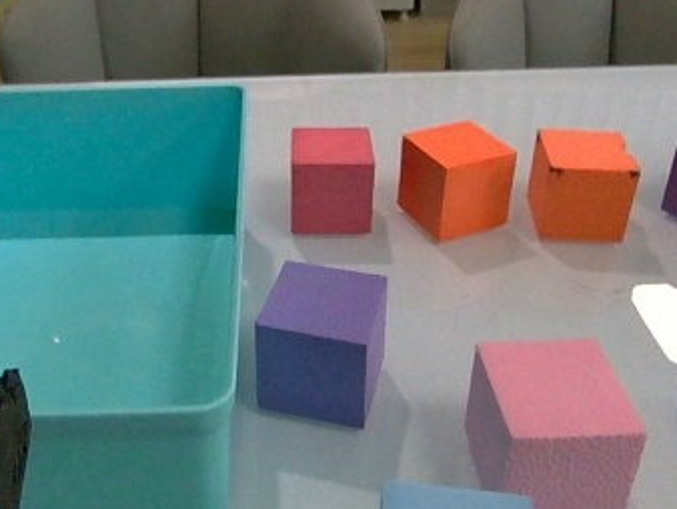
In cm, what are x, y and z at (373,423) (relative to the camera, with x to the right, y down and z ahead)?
(1.8, 9.1, 44.3)

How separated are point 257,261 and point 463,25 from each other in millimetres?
538

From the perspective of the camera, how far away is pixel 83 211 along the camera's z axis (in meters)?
0.597

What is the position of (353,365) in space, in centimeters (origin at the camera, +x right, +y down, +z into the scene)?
(0.7, 5.5, 40.9)

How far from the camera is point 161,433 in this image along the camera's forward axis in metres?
0.306

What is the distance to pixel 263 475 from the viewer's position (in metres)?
0.411

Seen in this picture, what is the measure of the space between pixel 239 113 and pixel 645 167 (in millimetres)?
356

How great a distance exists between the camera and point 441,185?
0.562 m

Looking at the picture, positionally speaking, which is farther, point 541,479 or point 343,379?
point 343,379

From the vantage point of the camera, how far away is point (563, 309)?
1.750ft

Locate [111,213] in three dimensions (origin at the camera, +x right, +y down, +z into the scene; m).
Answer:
(-0.173, -0.031, 0.596)

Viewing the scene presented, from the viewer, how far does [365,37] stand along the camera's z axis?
932 mm

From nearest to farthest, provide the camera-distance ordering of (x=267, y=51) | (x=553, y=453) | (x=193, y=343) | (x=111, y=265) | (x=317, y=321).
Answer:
(x=553, y=453)
(x=317, y=321)
(x=193, y=343)
(x=111, y=265)
(x=267, y=51)

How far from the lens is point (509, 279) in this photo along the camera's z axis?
0.558 m

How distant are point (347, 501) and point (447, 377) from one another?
0.107m

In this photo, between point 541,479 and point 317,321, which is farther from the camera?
point 317,321

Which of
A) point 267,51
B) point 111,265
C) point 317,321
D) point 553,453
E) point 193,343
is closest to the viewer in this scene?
point 553,453

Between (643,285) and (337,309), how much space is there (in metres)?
0.245

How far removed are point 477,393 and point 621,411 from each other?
0.219ft

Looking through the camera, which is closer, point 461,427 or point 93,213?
point 461,427

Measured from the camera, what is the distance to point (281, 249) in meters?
0.580

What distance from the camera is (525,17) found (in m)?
1.034

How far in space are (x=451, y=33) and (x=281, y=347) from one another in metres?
0.674
